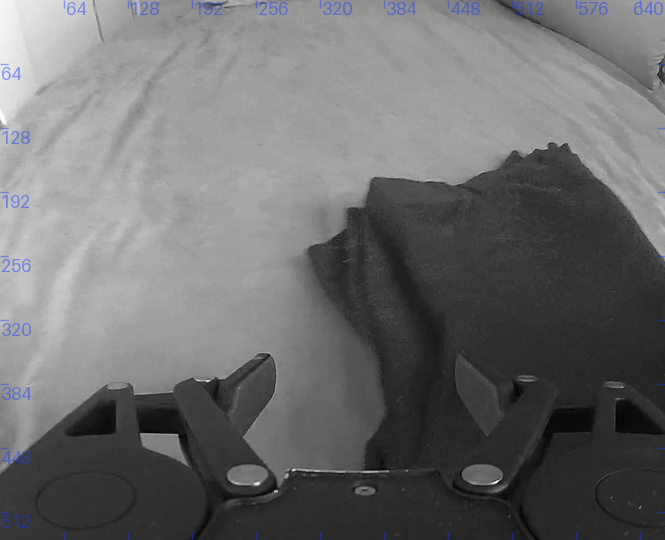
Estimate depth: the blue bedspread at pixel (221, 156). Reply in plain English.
Approximately 34.4 cm.
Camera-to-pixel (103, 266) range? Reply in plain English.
Looks like 25.7 cm.
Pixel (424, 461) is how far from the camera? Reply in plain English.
The camera is 15.0 cm from pixel (424, 461).
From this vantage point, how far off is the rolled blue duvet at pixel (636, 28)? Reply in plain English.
Depth: 43.7 cm.
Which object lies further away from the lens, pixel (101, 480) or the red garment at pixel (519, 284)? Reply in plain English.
Looks like the red garment at pixel (519, 284).
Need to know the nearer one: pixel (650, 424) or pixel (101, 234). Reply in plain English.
Pixel (650, 424) is closer.
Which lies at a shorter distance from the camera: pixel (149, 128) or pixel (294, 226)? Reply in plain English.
Pixel (294, 226) is nearer the lens.
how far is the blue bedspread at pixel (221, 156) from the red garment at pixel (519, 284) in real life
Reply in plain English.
roughly 27.8 cm
